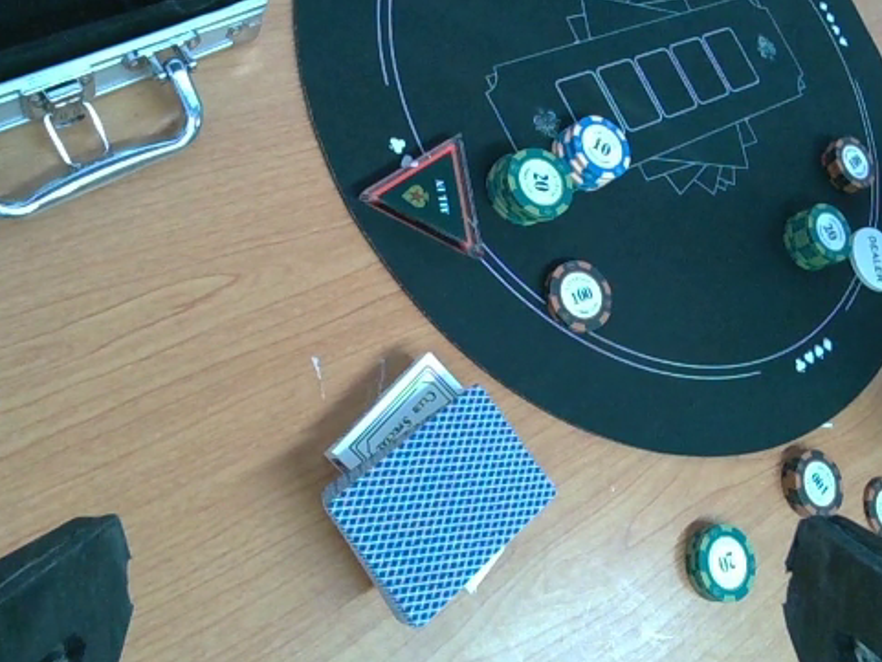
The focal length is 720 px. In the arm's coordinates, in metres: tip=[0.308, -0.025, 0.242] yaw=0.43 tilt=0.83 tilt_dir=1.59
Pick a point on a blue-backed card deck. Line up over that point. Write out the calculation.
Blue-backed card deck: pixel (433, 503)
Where the gripper would land: (237, 543)
Error right in the image ≈ 0.073 m
Error up in the image ≈ 0.016 m
Image right, in the arm's axes = (cos(yaw), sin(yaw)) = (cos(0.43), sin(0.43)) = (0.909, 0.417)
Image up, in the arm's axes = (-sin(yaw), cos(yaw)) = (-0.417, 0.909)
Move = error right · image right + error up · image up = 0.073 · (0.909, 0.417) + 0.016 · (-0.417, 0.909) = (0.060, 0.045) m
Target = tip + move = (0.308, -0.025) + (0.060, 0.045) = (0.368, 0.020) m
Distance to move = √(0.060² + 0.045²) = 0.075 m
Lined up already (within 0.02 m)? 0.075 ≥ 0.02, so no
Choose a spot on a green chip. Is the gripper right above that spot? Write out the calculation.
Green chip: pixel (719, 558)
Where the gripper would land: (237, 543)
Error right in the image ≈ 0.249 m
Error up in the image ≈ -0.009 m
Image right, in the arm's axes = (cos(yaw), sin(yaw)) = (cos(0.43), sin(0.43)) = (0.909, 0.417)
Image up, in the arm's axes = (-sin(yaw), cos(yaw)) = (-0.417, 0.909)
Move = error right · image right + error up · image up = 0.249 · (0.909, 0.417) + (-0.009) · (-0.417, 0.909) = (0.230, 0.096) m
Target = tip + move = (0.308, -0.025) + (0.230, 0.096) = (0.538, 0.071) m
Distance to move = √(0.230² + 0.096²) = 0.249 m
Lined up (within 0.02 m)? 0.249 ≥ 0.02, so no
